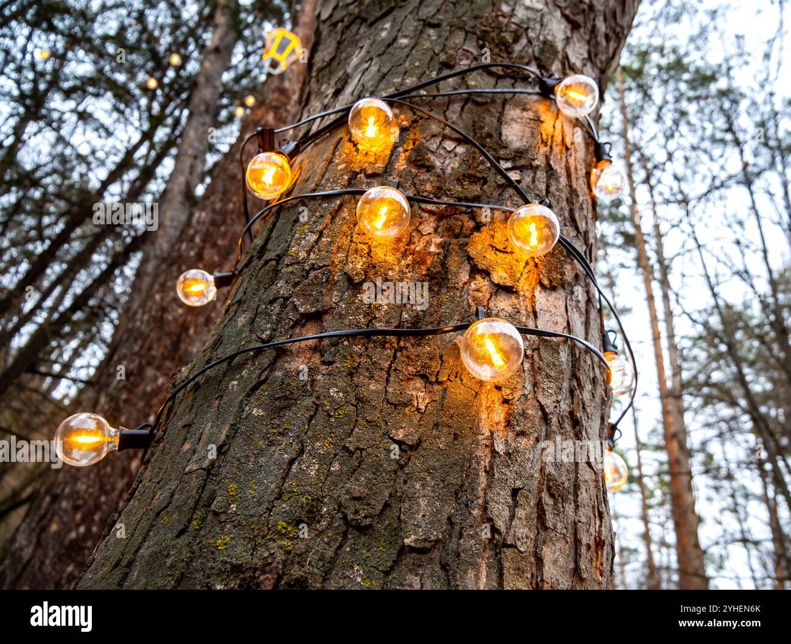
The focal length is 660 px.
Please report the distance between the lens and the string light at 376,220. About 18.2 in.
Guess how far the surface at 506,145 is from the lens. About 21.1 in.
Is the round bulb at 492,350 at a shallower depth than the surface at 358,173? Yes.
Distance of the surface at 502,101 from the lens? About 22.1 in.
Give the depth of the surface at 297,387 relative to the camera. About 16.5 in.
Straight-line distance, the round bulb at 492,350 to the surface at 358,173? About 7.6 in.
